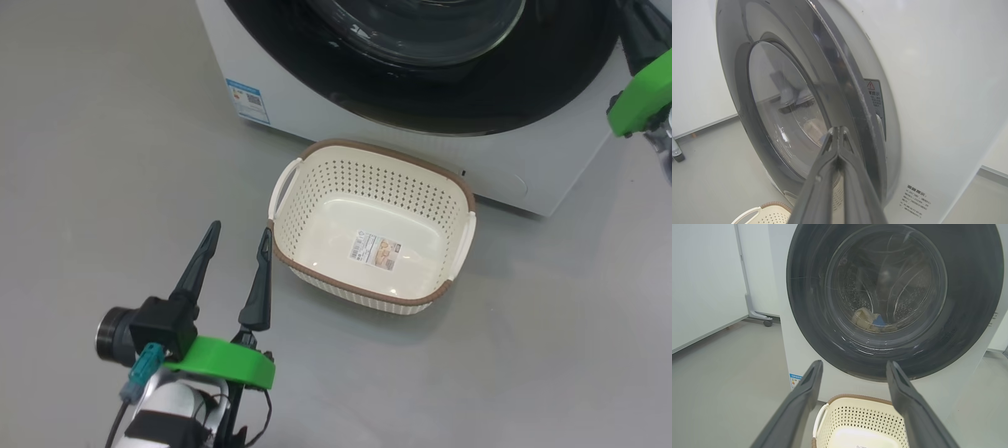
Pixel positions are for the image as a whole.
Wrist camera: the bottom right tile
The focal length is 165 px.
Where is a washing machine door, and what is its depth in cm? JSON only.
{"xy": [975, 308], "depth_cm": 33.5}
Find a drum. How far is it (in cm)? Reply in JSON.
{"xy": [851, 288], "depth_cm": 48.4}
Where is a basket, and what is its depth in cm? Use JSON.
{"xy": [861, 419], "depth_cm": 56.8}
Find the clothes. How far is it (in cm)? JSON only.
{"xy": [871, 320], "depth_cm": 55.3}
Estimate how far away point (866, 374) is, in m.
0.475
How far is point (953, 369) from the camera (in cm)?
45.5
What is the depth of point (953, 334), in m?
0.377
